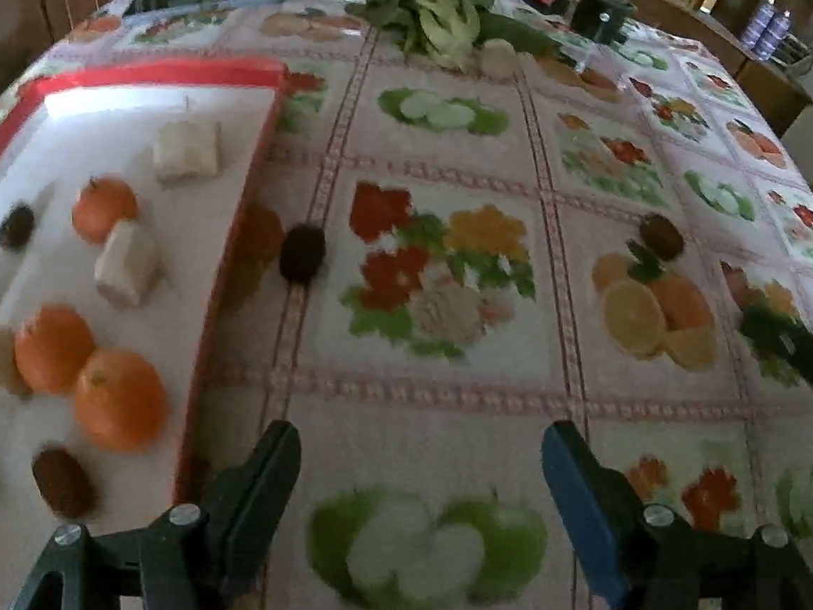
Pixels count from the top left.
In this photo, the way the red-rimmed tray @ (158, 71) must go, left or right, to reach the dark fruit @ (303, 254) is right.
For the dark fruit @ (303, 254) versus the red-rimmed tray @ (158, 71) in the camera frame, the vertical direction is down.
